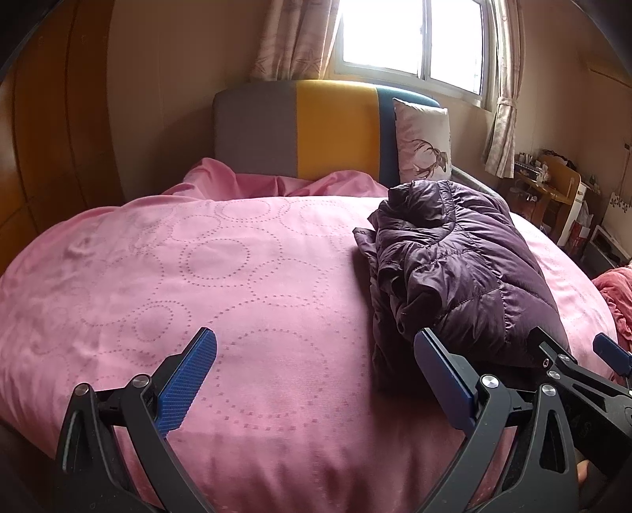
Answer this for the image: the spot at (413,461) closer to the camera than the spot at (291,298)? Write 1 for yes and 0 for no.
1
I want to know how far the spot at (343,191) is from the camera.
Roughly 0.975 m.
Give me the range from the camera to the spot at (480,246).
Roughly 0.205 m.
So is the spot at (353,140) further from the camera than 0.8 m, would you say? Write 1 for yes and 0 for no.
1
